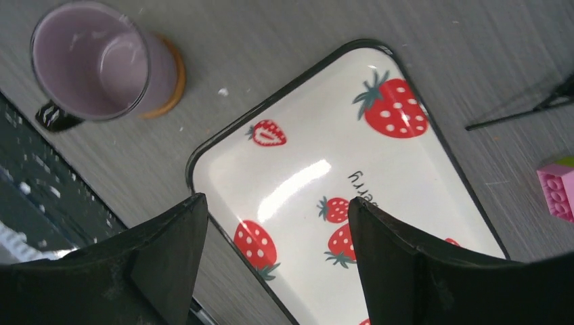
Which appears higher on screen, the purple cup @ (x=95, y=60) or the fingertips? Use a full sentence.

The purple cup @ (x=95, y=60) is higher in the picture.

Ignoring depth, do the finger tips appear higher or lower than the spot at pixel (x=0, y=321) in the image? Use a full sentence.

In the image, the finger tips appear higher than the spot at pixel (x=0, y=321).

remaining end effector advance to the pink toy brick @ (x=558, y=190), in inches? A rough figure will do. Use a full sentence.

For the fingertips to be even with the pink toy brick @ (x=558, y=190), the arm must advance 4 in.

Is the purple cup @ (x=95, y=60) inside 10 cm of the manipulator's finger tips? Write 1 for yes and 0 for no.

0

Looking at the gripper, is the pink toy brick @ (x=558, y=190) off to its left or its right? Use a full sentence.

To bring the tool in line with the pink toy brick @ (x=558, y=190), nudge it right.

